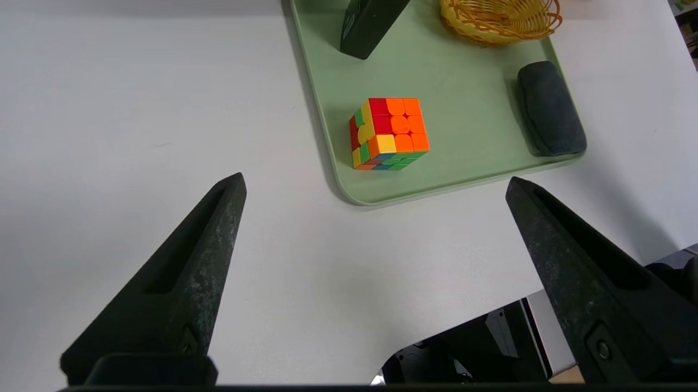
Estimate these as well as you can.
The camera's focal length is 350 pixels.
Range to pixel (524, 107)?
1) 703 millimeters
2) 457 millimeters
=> 2) 457 millimeters
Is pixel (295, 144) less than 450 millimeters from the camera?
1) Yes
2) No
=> 1) Yes
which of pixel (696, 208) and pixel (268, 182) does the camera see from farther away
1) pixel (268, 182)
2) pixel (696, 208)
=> 2) pixel (696, 208)
